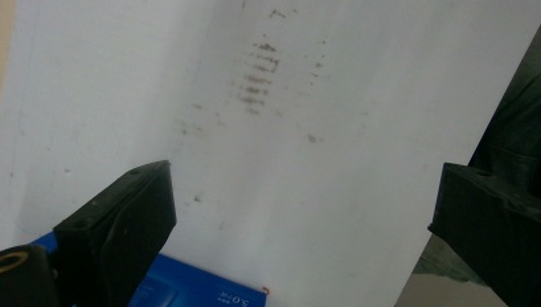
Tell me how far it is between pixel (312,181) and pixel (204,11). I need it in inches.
8.2
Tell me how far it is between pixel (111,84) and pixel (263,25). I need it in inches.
6.9
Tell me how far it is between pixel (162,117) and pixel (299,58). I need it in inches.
6.2
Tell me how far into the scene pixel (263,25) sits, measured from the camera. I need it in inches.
11.2
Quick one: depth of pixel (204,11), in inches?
11.3
